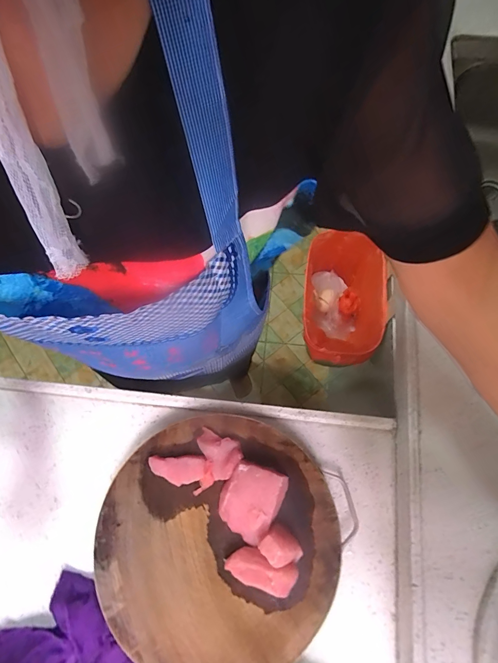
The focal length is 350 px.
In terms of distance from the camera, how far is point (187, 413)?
0.55m

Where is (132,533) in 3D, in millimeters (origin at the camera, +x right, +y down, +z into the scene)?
(-156, 270, 472)

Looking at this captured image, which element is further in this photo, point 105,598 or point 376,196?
point 105,598

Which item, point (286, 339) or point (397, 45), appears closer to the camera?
point (397, 45)

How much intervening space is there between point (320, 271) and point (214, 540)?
1.853ft

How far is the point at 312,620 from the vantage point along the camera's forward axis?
0.43 meters

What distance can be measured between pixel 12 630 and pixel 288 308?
1.16m

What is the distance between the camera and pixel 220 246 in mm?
220

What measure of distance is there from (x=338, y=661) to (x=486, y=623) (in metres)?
0.19

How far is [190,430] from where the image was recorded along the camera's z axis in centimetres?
50.8

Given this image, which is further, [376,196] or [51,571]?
[51,571]

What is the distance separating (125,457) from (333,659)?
0.38 metres

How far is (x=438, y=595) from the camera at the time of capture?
0.43m

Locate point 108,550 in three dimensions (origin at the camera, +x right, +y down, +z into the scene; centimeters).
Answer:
(-18.6, 28.9, 46.6)

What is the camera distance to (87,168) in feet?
0.53

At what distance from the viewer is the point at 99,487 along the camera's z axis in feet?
1.72

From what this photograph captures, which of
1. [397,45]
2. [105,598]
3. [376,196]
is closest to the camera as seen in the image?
[397,45]

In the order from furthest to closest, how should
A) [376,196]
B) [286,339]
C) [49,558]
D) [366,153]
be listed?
[286,339], [49,558], [376,196], [366,153]

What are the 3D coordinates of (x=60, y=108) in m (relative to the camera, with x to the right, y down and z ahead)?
(-0.076, -0.090, 0.142)

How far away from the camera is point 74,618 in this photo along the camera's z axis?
451 mm

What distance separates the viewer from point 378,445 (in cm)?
53.2

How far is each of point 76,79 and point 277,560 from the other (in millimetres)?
480

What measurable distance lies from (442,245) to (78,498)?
56.5 centimetres
